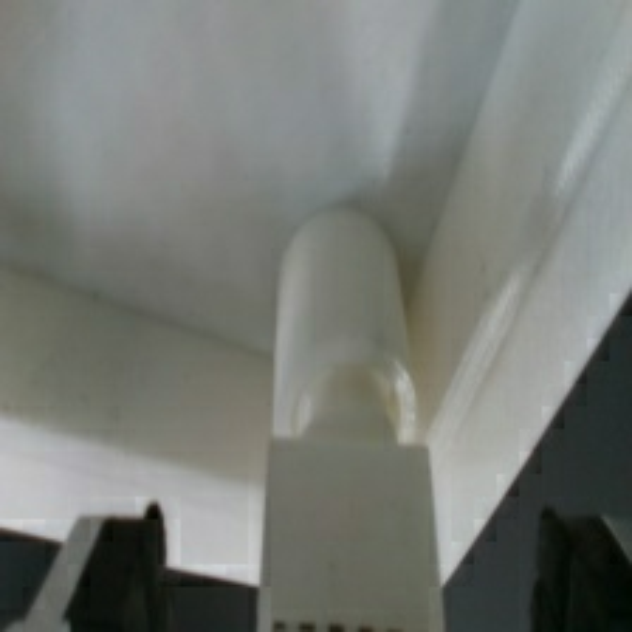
| the spot at pixel (373, 204) observed depth | 10.9 centimetres |
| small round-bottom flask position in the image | Small round-bottom flask not found |
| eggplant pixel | Eggplant not found |
| straight-line distance the spot at pixel (461, 173) to the spot at pixel (249, 497) | 6.8 centimetres |
| the leg camera range | 9.2 centimetres |
